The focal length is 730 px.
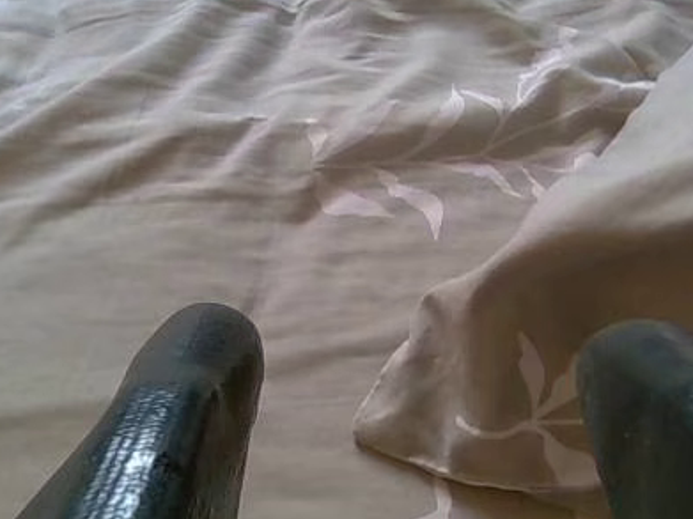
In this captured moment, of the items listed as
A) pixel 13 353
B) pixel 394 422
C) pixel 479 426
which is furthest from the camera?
pixel 13 353

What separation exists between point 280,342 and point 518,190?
14.2cm

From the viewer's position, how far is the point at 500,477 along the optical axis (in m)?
0.262

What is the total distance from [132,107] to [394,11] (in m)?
0.166

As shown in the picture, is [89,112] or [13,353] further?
[89,112]

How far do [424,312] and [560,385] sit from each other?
0.216 feet

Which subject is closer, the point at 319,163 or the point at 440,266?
the point at 440,266

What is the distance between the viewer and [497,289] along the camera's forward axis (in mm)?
249

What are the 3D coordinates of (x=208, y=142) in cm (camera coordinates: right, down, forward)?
(-7.3, -6.1, 38.6)

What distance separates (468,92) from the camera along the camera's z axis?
39.3 centimetres

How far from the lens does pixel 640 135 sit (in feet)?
0.861

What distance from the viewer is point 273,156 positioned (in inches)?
14.89

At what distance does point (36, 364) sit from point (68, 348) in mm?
15

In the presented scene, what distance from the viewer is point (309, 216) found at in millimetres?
357

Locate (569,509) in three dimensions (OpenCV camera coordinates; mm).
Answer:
(85, 95, 261)

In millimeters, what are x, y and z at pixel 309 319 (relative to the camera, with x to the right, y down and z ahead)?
(-17, 28, 324)

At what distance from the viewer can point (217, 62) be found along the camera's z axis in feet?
1.387

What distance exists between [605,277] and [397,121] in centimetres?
17.5

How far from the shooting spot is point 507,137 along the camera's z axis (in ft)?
1.232

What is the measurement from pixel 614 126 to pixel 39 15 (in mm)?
351

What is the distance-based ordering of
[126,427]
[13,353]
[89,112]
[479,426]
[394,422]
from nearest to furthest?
[126,427] → [479,426] → [394,422] → [13,353] → [89,112]

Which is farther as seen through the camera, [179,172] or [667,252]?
[179,172]

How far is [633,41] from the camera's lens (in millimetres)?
410
